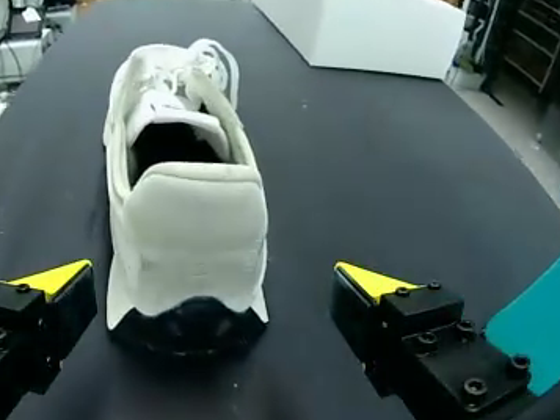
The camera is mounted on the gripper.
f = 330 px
[request] Need depth of the spot at [345, 11] from the camera.
[reply] 403 mm
[request] Need depth of the spot at [394, 229] from the camera.
[reply] 271 mm
[request] Need depth of the spot at [206, 389] from the camera.
[reply] 159 mm
[request] Need depth of the spot at [363, 133] from the camera.
[reply] 360 mm
[request] Need depth of the spot at [168, 33] from the camera.
[reply] 463 mm
[request] Need depth of the spot at [349, 380] from the camera.
[reply] 179 mm
